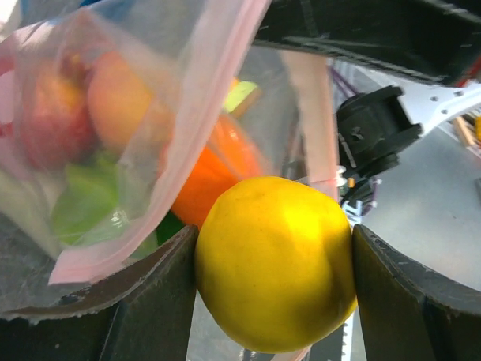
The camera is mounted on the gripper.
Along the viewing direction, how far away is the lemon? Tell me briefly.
Roughly 11.8cm.
